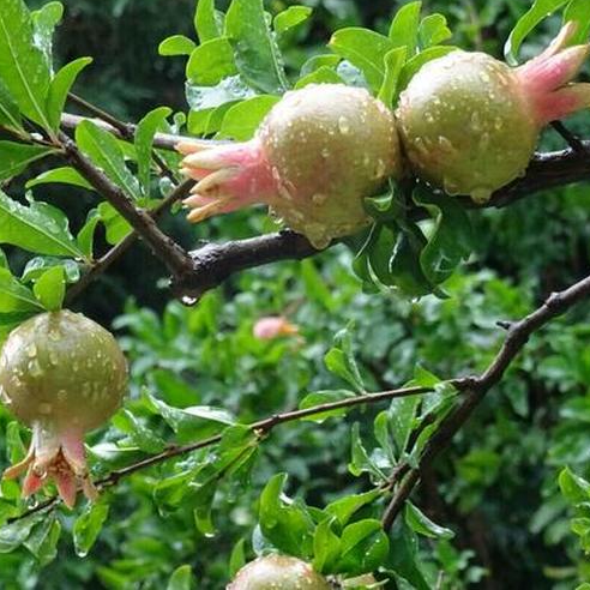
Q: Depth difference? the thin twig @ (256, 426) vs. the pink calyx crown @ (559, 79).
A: 12.5 cm
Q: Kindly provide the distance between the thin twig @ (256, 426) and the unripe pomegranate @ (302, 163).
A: 16.6 cm
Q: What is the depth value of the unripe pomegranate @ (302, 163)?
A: 56.2 cm
